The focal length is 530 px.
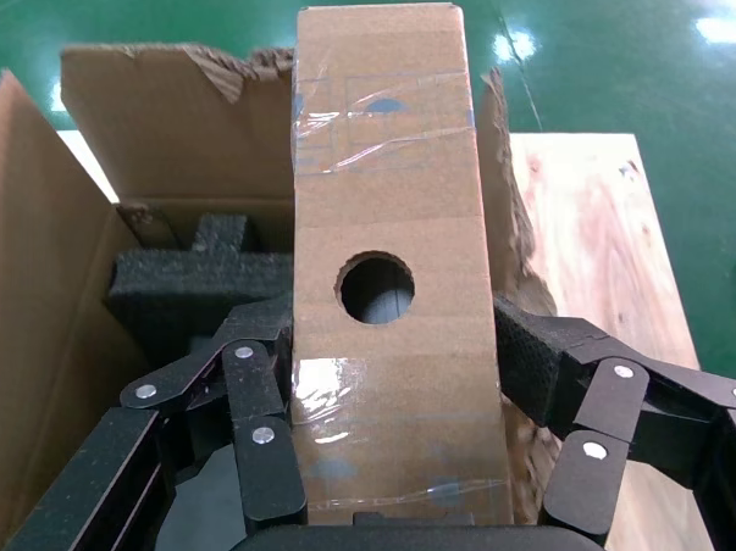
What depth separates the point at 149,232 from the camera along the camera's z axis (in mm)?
487

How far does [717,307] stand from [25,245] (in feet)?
5.311

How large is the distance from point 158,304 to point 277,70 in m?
0.212

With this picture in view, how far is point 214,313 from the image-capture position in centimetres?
44.9

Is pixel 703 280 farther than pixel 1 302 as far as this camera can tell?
Yes

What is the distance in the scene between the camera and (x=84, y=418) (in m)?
0.407

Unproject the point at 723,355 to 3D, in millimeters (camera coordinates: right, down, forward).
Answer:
(918, 207, 1395)

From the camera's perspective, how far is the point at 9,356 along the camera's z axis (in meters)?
0.324

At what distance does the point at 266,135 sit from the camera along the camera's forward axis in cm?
41.9

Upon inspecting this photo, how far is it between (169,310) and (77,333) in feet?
0.237

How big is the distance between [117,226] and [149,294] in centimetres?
7.6

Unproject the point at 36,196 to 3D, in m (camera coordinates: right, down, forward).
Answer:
(-0.224, -0.053, 0.349)

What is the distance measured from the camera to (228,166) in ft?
1.454

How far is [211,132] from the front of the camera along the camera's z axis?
41.3cm

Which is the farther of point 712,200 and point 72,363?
point 712,200

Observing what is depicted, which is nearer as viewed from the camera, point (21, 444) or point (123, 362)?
point (21, 444)

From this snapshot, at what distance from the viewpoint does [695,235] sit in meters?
1.552

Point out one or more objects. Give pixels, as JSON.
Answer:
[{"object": "box", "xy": [387, 222]}]
